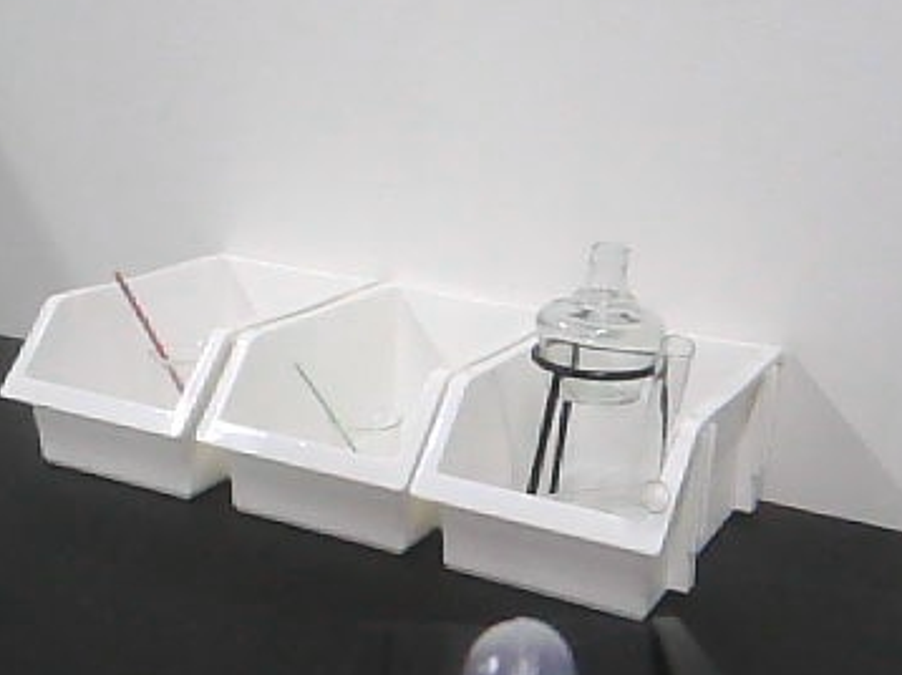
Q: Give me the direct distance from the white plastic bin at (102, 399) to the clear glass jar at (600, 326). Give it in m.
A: 0.340 metres
